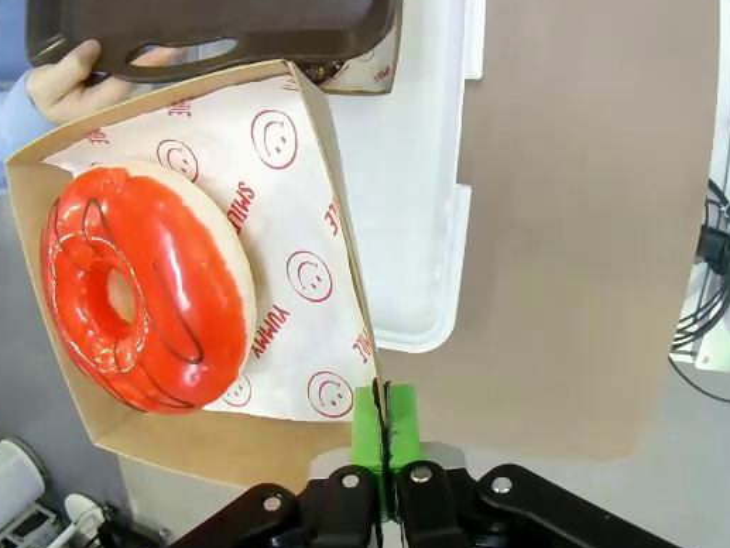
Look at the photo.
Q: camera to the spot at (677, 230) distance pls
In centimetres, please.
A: 45
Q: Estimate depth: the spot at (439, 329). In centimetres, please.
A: 52
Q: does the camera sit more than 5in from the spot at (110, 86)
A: yep
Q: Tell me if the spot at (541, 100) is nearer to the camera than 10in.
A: nope
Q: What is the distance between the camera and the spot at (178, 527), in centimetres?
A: 219
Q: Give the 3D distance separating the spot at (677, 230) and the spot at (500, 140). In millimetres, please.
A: 206
